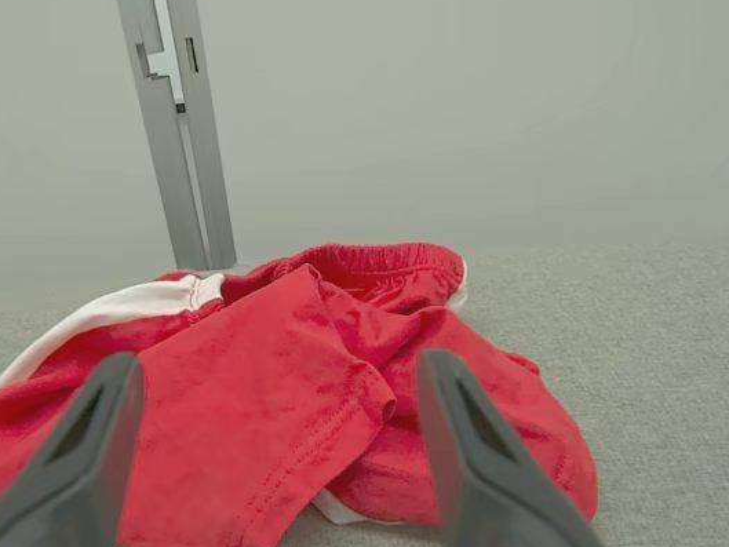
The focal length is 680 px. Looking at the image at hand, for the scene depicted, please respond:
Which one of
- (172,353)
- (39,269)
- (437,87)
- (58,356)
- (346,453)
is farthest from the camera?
(39,269)

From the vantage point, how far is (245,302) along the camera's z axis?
11.15 inches

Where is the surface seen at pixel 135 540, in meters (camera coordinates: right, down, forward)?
(-0.085, 0.101, 0.241)

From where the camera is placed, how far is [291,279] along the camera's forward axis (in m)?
0.287

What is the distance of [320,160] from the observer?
759 millimetres

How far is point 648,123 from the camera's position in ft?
2.476

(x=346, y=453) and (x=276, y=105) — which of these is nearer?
(x=346, y=453)

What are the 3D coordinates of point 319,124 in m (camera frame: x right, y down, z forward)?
(-0.049, -0.159, 0.744)

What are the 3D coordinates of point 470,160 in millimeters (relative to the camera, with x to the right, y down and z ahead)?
(111, -119, 763)

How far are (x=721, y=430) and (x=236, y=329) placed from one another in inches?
8.06

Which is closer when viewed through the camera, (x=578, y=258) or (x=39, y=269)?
(x=578, y=258)

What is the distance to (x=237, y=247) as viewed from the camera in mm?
801

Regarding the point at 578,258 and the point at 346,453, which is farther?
the point at 578,258

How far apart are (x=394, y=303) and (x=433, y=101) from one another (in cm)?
44.7

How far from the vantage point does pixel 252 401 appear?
0.254 meters

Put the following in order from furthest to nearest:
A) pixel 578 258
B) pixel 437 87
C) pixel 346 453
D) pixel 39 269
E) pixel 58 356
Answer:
1. pixel 39 269
2. pixel 437 87
3. pixel 578 258
4. pixel 58 356
5. pixel 346 453

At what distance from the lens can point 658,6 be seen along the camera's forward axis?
709mm

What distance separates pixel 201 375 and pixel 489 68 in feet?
1.816

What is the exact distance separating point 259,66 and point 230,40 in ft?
0.129

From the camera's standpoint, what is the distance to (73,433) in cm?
8.7

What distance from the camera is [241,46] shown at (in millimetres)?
708

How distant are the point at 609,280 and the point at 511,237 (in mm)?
367

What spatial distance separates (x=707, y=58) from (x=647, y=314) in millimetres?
443
